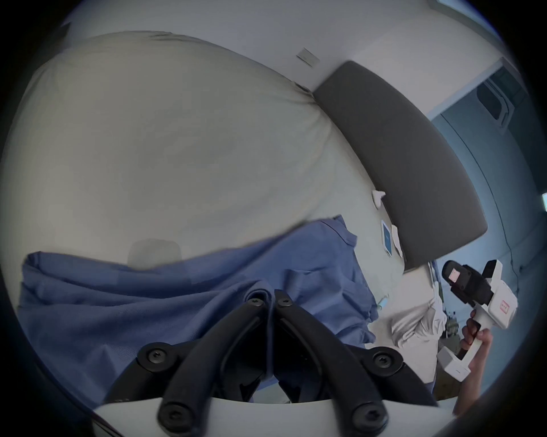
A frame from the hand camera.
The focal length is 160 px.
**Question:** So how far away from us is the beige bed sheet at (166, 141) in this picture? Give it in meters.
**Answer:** 0.17

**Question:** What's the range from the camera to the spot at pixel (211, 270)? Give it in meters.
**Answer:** 0.14

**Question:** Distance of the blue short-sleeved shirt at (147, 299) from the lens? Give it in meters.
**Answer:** 0.09

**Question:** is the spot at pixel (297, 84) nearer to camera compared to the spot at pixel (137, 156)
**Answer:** No.

